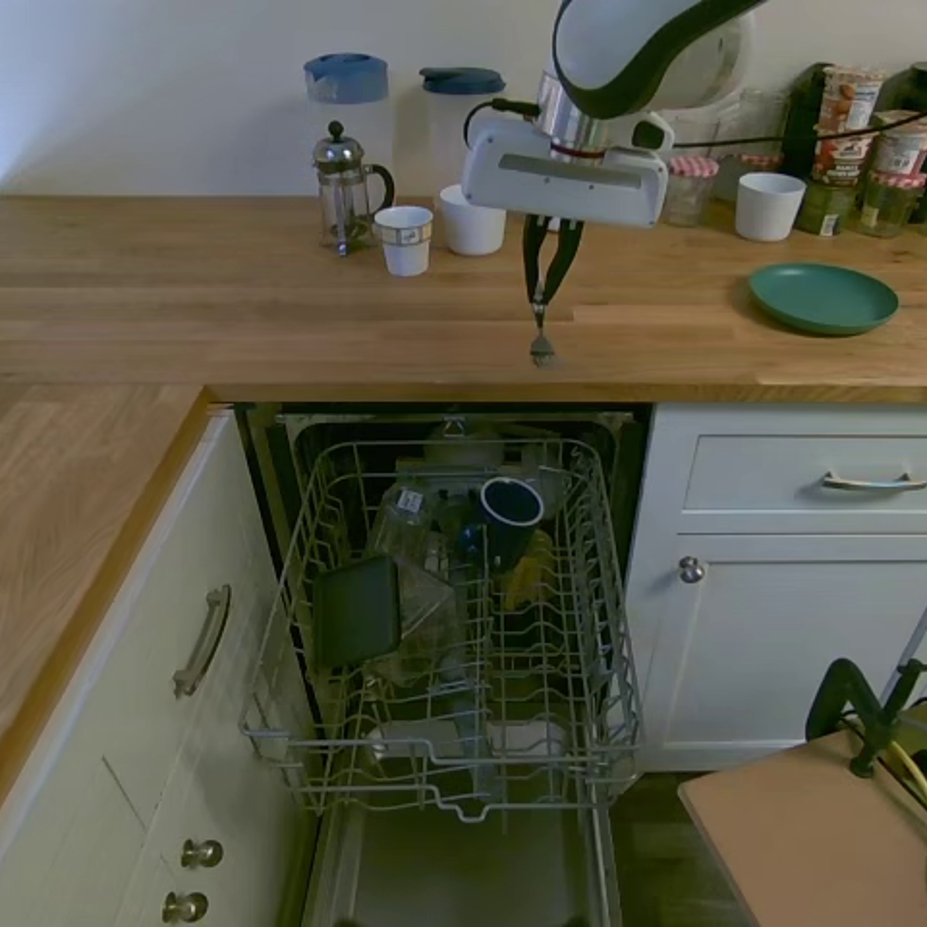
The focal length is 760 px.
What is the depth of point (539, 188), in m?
0.74
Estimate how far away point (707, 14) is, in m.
0.50
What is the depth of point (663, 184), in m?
0.74
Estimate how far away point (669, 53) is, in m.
0.53
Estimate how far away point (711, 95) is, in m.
0.62
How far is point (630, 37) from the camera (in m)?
0.53
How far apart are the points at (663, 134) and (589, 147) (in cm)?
7.2
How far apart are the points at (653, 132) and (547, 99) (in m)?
0.10
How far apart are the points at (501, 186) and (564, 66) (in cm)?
17.9
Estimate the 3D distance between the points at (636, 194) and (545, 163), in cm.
9.6
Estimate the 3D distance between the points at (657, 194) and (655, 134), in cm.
6.1
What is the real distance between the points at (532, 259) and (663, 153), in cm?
16.1
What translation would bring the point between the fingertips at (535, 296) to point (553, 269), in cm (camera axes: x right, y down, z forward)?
1.6, -2.2, -3.0
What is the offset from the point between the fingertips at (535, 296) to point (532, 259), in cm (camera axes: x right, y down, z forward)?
-0.7, -3.0, -3.9
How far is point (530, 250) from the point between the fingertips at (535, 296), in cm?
6.0
